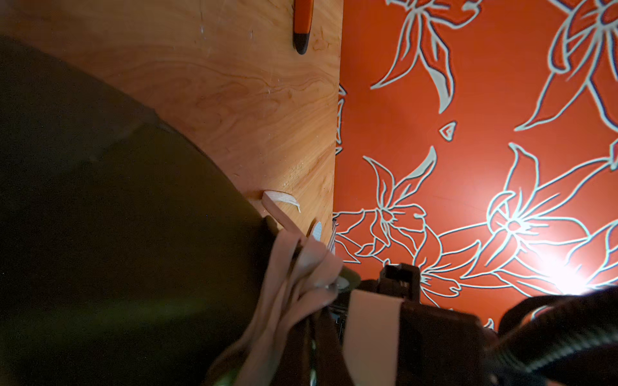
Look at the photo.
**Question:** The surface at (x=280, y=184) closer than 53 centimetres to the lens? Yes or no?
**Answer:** yes

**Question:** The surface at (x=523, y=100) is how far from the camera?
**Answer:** 44.2 centimetres

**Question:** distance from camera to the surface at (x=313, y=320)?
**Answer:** 8.1 centimetres

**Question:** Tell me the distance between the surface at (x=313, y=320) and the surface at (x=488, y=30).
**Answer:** 58.6 centimetres

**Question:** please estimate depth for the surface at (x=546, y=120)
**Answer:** 44.3 centimetres

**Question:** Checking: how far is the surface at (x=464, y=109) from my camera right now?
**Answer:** 48.0 centimetres

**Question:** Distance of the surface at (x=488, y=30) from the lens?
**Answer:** 42.1 centimetres

